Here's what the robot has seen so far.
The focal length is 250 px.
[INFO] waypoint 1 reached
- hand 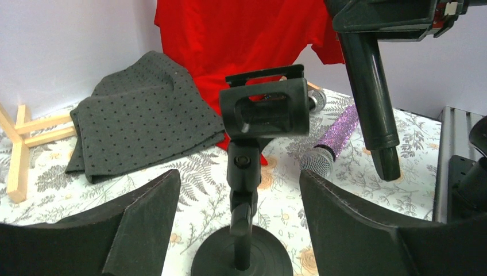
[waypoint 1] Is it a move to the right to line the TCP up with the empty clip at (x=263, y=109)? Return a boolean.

true

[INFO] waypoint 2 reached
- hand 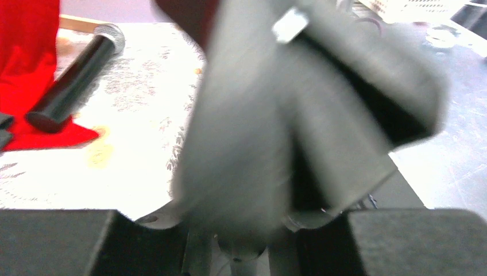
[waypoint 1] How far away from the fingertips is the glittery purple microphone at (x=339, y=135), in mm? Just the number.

316

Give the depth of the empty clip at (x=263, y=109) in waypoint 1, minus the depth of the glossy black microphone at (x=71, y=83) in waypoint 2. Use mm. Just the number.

-193

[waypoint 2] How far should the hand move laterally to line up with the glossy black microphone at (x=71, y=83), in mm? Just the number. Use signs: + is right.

-227

